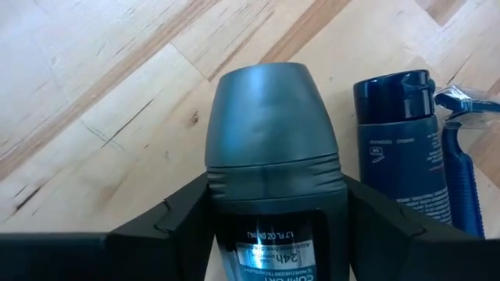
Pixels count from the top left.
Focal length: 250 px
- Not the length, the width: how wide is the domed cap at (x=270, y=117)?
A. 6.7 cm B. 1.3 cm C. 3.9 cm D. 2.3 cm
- C.
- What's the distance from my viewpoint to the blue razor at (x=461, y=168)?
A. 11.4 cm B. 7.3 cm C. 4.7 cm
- A.
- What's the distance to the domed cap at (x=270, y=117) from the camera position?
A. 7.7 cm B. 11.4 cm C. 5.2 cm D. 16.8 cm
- A.
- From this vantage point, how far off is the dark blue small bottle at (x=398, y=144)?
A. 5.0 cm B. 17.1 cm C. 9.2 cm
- C.
